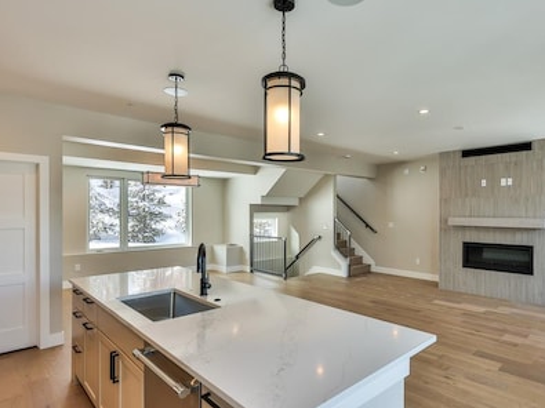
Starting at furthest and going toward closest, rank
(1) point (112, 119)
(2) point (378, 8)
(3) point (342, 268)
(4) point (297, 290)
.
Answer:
(3) point (342, 268) > (4) point (297, 290) > (1) point (112, 119) > (2) point (378, 8)

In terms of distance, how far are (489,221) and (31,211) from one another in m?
6.56

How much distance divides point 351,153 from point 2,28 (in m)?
5.43

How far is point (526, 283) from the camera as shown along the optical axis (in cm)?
521

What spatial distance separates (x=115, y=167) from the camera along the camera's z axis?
774cm

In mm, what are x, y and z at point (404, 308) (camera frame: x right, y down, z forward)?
(2139, 1665, 5162)

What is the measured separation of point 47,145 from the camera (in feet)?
13.3

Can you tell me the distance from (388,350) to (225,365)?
0.71 meters

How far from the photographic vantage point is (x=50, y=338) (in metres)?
4.03

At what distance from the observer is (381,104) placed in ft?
12.0

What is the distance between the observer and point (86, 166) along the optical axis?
7.65 metres

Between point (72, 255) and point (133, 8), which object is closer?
point (133, 8)

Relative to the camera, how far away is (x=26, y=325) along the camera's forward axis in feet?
13.1

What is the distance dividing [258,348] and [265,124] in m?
1.08

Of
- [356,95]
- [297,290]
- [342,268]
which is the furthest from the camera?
[342,268]

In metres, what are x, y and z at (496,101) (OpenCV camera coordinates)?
(2.39, -1.09, 3.41)

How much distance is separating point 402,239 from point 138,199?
634 cm

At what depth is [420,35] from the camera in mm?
2212

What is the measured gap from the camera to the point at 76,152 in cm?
614

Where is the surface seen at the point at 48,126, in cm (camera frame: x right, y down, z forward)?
(-239, -84, 405)

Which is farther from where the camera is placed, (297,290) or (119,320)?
(297,290)

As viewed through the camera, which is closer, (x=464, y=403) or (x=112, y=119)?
(x=464, y=403)

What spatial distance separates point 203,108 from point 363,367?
11.1 feet
